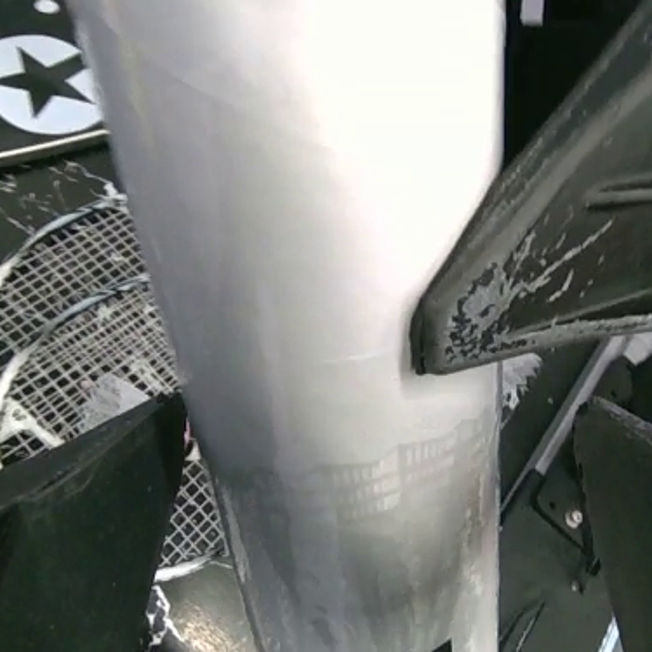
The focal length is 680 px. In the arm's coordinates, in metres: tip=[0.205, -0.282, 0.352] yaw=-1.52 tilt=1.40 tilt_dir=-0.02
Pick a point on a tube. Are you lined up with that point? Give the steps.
Tube: at (298, 56)
Going straight down, the gripper lands at: (378, 412)
Error right in the image ≈ -0.040 m
Error up in the image ≈ 0.020 m
Image right, in the arm's axes = (cos(yaw), sin(yaw)) = (cos(-1.52), sin(-1.52)) = (0.051, -0.999)
Image up, in the arm's axes = (-sin(yaw), cos(yaw)) = (0.999, 0.051)
Move = error right × image right + error up × image up = -0.040 × (0.051, -0.999) + 0.020 × (0.999, 0.051) = (0.018, 0.041) m
Goal = tip + move = (0.205, -0.282) + (0.018, 0.041) = (0.223, -0.241) m
Length of the move = √(0.018² + 0.041²) = 0.045 m
Lined up (within 0.02 m)? 0.045 ≥ 0.02, so no
